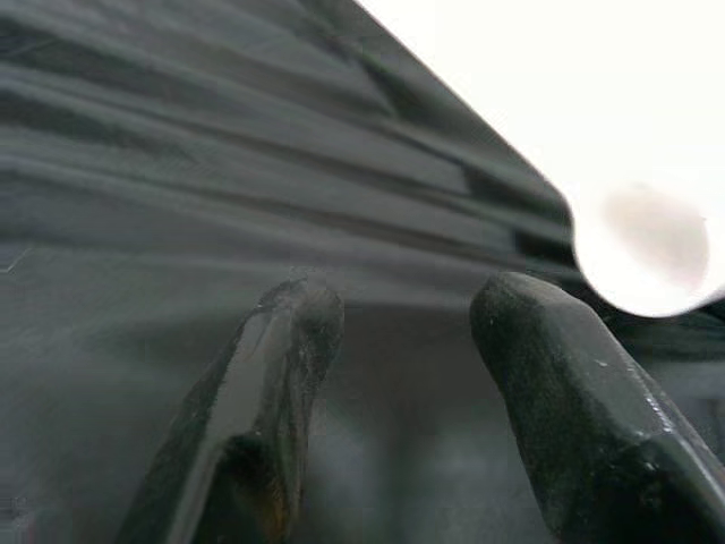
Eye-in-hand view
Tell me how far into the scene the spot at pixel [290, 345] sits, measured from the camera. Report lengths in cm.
7.2

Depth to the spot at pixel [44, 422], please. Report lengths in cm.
12.6

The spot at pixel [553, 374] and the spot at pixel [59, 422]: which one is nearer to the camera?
spot at pixel [553, 374]

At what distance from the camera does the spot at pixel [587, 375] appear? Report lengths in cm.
6.2

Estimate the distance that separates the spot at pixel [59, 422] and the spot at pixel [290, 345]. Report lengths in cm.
9.6

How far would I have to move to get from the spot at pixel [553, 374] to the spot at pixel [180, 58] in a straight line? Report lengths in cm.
27.3

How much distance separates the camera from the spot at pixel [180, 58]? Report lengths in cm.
26.1

